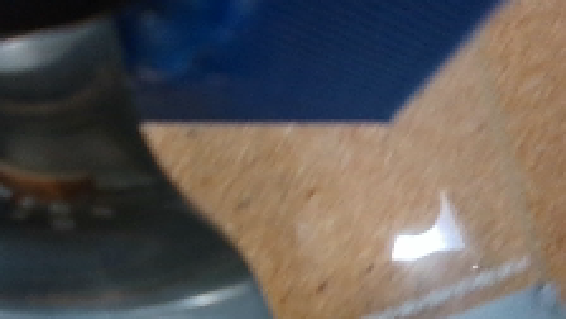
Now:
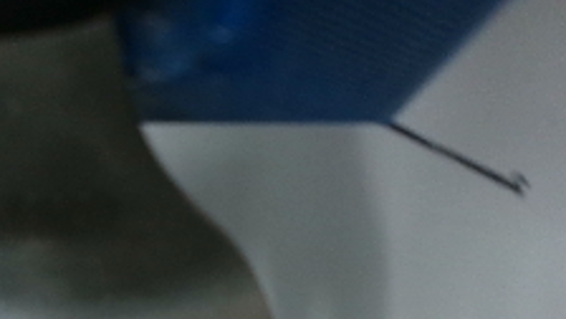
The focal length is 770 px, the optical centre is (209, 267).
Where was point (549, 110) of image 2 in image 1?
out of view
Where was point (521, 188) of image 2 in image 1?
out of view
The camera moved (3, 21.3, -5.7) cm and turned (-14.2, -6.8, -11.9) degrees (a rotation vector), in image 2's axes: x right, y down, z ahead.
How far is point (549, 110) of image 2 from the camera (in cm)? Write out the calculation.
In image 1: out of view, so can't triangulate
Depth by eye ≈ 11.8 cm
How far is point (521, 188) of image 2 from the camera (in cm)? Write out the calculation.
In image 1: out of view, so can't triangulate
Depth by eye ≈ 12.3 cm
